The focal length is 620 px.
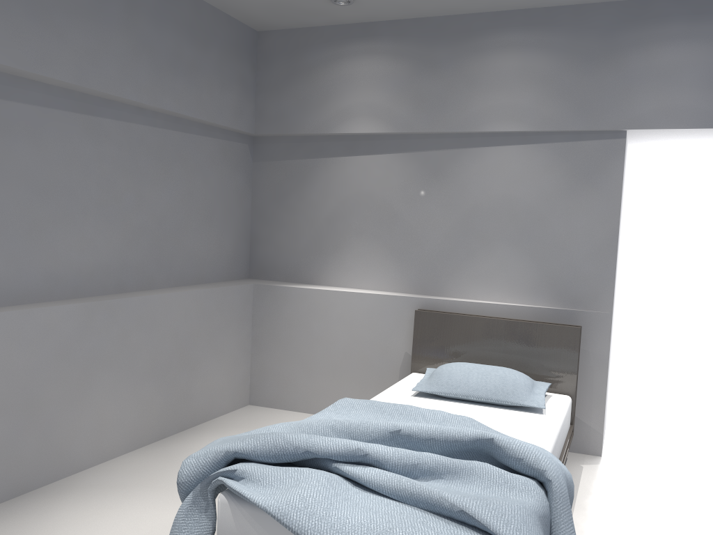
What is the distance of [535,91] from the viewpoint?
3840 mm

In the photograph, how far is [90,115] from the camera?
3.34 meters

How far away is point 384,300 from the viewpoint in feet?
13.8

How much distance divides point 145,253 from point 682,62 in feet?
11.0

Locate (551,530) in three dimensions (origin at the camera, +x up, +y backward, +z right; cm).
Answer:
(-91, -213, 68)

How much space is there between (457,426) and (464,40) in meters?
2.49

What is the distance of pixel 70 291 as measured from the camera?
10.8 ft

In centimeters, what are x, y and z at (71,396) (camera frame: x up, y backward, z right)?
(-66, -318, -147)

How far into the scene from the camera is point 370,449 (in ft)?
7.29

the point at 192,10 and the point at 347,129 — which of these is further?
the point at 347,129

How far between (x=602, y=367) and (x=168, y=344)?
8.76 ft

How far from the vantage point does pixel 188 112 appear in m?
3.89

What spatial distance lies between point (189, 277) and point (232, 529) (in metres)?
2.33

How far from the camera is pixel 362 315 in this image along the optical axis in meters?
4.25

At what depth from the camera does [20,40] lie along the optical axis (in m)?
2.78

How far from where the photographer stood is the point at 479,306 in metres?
4.01

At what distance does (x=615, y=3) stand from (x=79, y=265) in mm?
3411

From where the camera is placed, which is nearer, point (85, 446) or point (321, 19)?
point (85, 446)

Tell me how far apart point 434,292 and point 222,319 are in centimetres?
146

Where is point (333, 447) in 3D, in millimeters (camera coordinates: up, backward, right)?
(-649, -2226, -82)

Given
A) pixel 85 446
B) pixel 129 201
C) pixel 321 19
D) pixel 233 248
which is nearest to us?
pixel 85 446

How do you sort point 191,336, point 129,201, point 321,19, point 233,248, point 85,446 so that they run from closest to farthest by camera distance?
point 85,446
point 129,201
point 191,336
point 321,19
point 233,248

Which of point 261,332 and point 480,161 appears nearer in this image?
point 480,161
